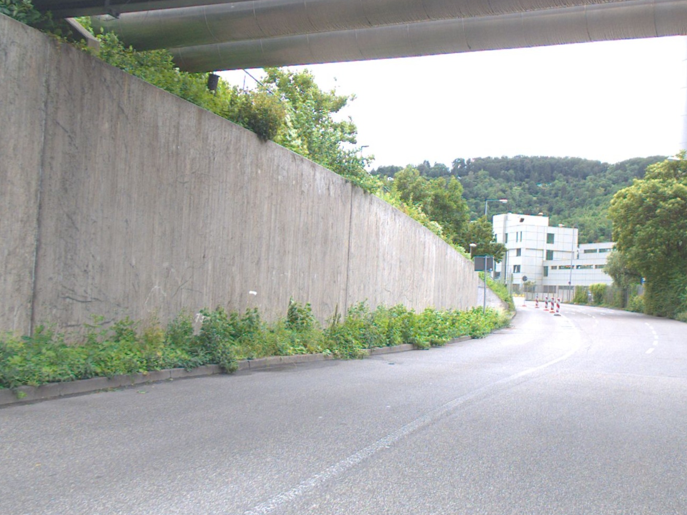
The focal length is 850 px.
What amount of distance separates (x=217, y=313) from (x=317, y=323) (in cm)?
364

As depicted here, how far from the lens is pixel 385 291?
22974mm

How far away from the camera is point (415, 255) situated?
1029 inches

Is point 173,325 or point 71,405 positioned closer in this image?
point 71,405

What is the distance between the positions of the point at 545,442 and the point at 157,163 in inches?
309

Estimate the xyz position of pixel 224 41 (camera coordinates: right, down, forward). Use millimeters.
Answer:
(-1933, -3361, 13886)

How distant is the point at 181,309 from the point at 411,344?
25.1 feet

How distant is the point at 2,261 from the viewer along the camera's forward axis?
10416 millimetres

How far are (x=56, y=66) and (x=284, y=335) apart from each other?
607 centimetres

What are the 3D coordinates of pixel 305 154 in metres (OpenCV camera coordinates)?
(-0.85, -2.21, 19.15)

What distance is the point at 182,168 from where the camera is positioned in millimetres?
13663

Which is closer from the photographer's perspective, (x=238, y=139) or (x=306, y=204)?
(x=238, y=139)

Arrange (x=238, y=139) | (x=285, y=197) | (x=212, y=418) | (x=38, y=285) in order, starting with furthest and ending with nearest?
1. (x=285, y=197)
2. (x=238, y=139)
3. (x=38, y=285)
4. (x=212, y=418)

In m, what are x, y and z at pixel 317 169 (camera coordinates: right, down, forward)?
(-0.55, -1.79, 18.18)

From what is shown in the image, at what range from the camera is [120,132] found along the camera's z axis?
12.3m

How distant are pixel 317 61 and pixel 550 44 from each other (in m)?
4.13

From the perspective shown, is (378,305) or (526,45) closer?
(526,45)

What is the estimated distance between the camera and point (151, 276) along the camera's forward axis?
13.0 metres

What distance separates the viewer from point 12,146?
10.5 meters

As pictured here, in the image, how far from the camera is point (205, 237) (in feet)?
47.0

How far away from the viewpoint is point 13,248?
10562 millimetres

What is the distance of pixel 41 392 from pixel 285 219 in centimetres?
835

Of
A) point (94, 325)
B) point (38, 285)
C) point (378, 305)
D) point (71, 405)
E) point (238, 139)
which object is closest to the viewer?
point (71, 405)
